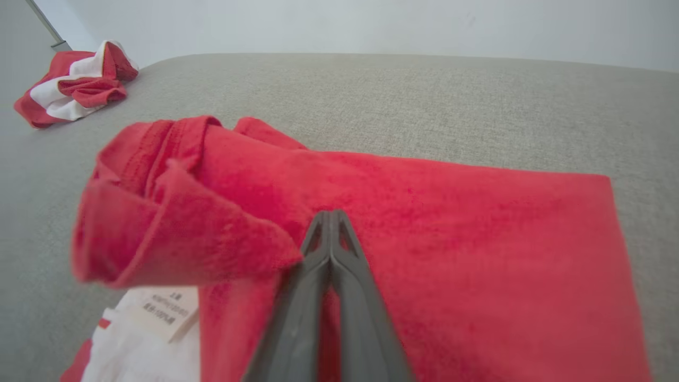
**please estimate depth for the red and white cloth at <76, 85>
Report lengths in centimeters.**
30.4

